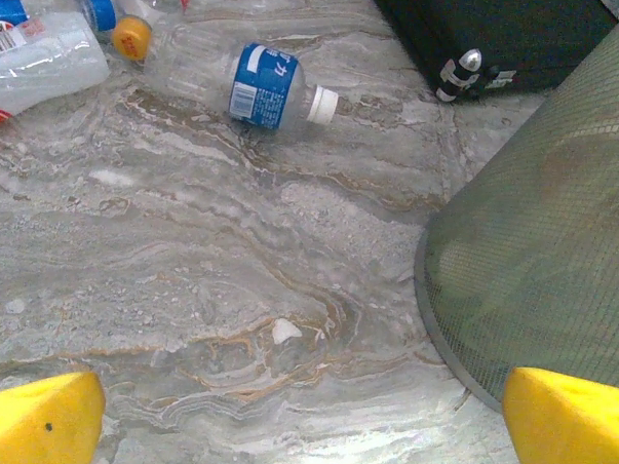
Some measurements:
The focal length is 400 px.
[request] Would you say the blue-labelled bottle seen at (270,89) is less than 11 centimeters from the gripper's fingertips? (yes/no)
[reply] No
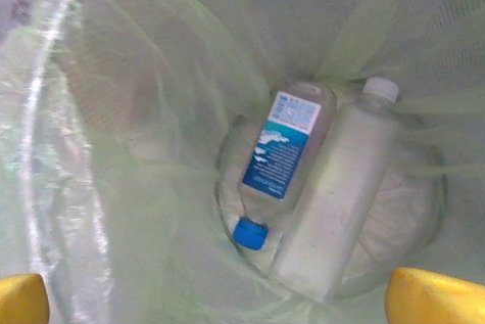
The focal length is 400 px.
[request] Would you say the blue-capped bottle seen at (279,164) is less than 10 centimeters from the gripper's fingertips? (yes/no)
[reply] No
